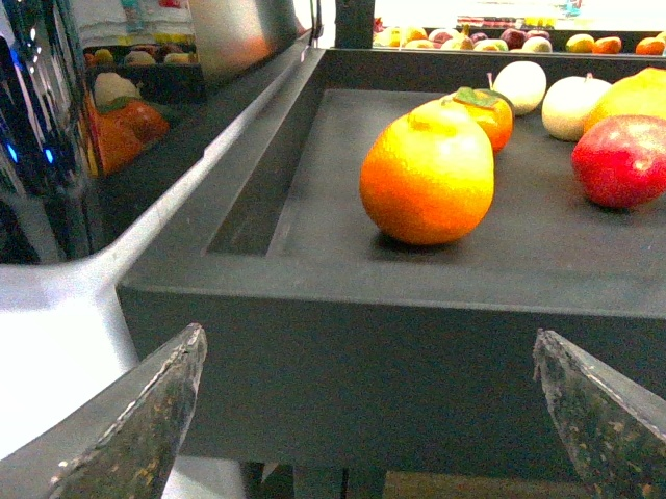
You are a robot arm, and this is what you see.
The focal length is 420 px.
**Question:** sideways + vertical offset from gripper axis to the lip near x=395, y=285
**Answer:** The gripper should go 16 mm right and 23 mm down.

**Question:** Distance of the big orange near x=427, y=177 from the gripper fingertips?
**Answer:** 163 mm, roughly.

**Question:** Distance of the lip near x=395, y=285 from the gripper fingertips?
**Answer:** 64 mm, roughly.

